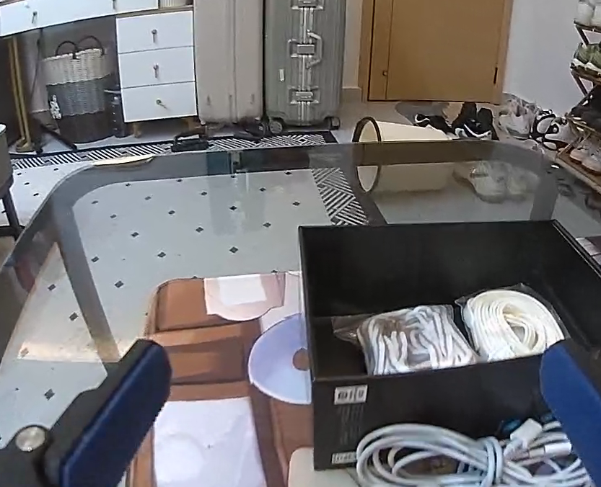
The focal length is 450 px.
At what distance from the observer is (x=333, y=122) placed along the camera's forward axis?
1993 mm

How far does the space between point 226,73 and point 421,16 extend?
120.5 centimetres

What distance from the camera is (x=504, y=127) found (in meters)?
2.03

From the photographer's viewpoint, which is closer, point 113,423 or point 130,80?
point 113,423

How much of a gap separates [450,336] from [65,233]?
1.248 feet

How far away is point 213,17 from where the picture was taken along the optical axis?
166.0 centimetres

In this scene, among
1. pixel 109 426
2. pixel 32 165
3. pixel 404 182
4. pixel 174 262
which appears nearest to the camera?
pixel 109 426

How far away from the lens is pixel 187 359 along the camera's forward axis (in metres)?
0.27

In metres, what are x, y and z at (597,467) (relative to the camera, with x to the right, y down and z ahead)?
(0.058, 0.047, 0.066)

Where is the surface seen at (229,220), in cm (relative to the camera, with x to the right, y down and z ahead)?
(-7.1, -2.2, 43.5)

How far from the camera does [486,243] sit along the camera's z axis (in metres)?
0.27

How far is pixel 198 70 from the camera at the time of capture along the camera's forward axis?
1.79m

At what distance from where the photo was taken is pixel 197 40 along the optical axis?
1709 mm

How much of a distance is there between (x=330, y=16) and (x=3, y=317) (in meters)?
1.76

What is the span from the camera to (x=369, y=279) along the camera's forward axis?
27.2cm

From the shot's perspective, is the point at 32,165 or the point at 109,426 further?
the point at 32,165

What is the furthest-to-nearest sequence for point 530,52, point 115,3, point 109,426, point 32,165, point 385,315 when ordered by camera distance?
point 530,52 → point 32,165 → point 115,3 → point 385,315 → point 109,426

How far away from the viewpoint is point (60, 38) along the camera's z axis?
188.8 cm

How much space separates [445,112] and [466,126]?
506mm

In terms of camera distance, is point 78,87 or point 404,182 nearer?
point 404,182

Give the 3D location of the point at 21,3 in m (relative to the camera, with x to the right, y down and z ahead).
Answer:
(-1.278, -1.008, 1.455)

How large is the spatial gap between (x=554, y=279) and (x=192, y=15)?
1833 millimetres

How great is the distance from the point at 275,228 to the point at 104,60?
1794mm
